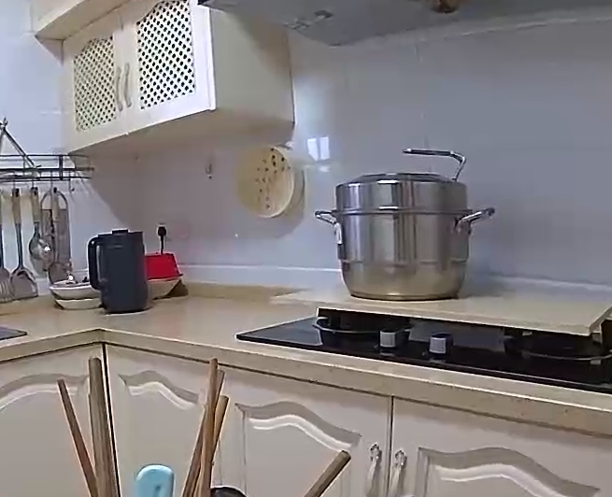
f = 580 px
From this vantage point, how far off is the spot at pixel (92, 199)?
The spot at pixel (92, 199) sits about 1.98 m away.
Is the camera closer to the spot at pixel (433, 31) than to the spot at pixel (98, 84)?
Yes.
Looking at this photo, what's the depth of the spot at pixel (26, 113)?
The camera is 1.76 m from the spot at pixel (26, 113).
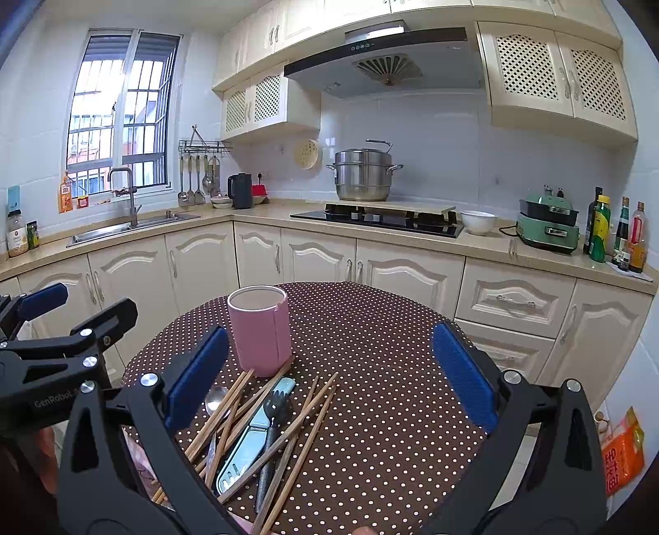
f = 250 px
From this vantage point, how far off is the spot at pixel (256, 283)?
The spot at pixel (256, 283) sits about 1.38 m away.
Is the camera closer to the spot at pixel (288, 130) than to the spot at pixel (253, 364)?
No.
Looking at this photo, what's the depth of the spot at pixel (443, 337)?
The camera is 0.10 m from the spot at pixel (443, 337).
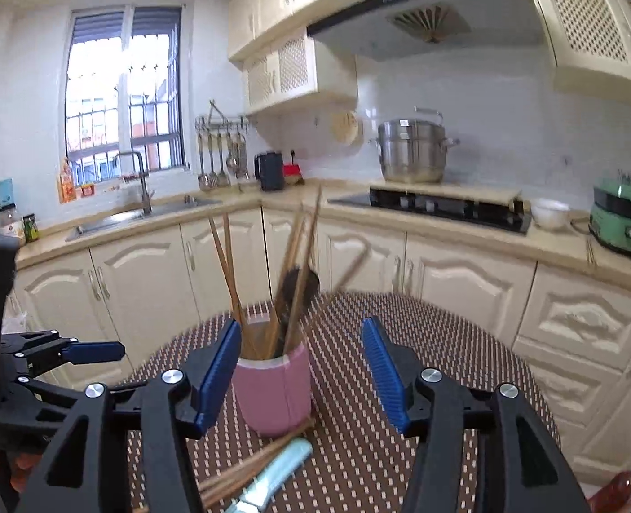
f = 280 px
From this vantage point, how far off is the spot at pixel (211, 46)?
The spot at pixel (211, 46) sits about 1.39 m away.
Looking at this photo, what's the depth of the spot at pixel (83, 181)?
The camera is 1.21 m from the spot at pixel (83, 181).
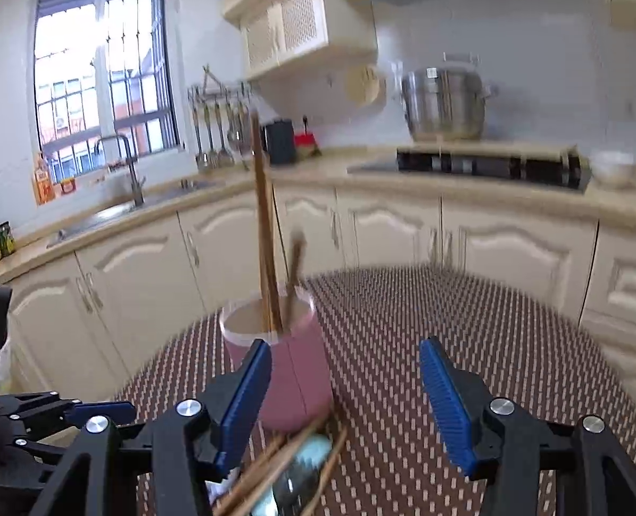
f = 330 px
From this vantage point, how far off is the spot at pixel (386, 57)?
The spot at pixel (386, 57) sits about 1.33 m away.
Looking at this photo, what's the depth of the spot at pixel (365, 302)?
The camera is 0.47 m from the spot at pixel (365, 302).
